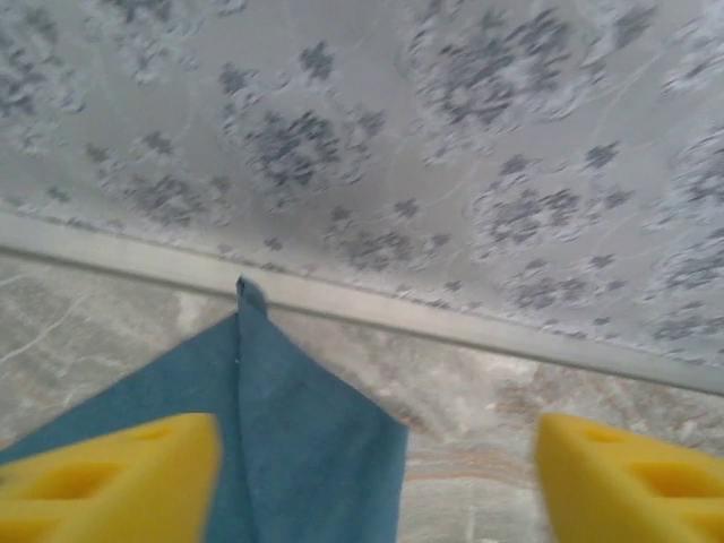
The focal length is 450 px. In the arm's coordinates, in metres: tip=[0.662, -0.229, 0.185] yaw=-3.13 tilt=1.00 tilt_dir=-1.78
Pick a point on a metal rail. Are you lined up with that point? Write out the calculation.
Metal rail: at (453, 322)
Spot straight below the gripper: (275, 486)
Gap right in the image ≈ 0.103 m
Gap up in the image ≈ 0.099 m
Image right, in the arm's axes = (cos(yaw), sin(yaw)) = (cos(-3.13), sin(-3.13)) = (-1.000, -0.012)
Image up, in the arm's axes = (-sin(yaw), cos(yaw)) = (0.012, -1.000)
Move = gap right × image right + gap up × image up = 0.103 × (-1.000, -0.012) + 0.099 × (0.012, -1.000) = (-0.102, -0.100) m
Goal = tip + move = (0.662, -0.229) + (-0.102, -0.100) = (0.560, -0.329) m
Distance to move = √((-0.102)² + (-0.100)²) = 0.143 m
Lined up (within 0.02 m)? 0.143 ≥ 0.02, so no
